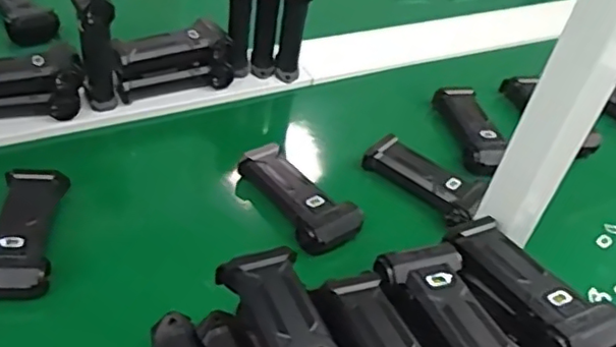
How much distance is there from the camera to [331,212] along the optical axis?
26.44 inches

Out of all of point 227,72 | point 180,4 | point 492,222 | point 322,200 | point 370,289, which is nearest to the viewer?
point 370,289

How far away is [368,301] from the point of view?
49.3 cm

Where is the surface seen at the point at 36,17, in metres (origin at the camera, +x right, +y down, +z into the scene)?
(-0.401, -0.229, 0.891)

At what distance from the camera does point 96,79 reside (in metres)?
0.77

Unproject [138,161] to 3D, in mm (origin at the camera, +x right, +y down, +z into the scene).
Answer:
(-247, -18, 888)

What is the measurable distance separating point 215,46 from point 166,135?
15.2 cm

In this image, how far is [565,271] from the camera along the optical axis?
67.4 centimetres

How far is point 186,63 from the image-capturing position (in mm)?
820

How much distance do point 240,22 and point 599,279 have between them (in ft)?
1.77

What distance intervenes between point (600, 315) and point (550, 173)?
0.422ft

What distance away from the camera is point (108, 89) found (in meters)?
0.79

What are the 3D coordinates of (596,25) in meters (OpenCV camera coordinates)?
(0.212, -0.109, 0.474)

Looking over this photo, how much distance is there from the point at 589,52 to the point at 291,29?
465 mm

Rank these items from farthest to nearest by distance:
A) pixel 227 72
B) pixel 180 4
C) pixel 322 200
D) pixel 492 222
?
pixel 180 4 → pixel 227 72 → pixel 322 200 → pixel 492 222

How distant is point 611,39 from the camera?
47.0 cm

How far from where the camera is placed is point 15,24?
0.89 metres

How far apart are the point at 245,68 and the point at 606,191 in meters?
0.50

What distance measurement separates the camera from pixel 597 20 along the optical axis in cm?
47.3

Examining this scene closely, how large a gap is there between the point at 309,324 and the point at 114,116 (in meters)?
0.46

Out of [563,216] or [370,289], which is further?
[563,216]

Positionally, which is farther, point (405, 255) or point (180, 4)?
point (180, 4)

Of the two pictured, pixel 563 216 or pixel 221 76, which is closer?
pixel 563 216
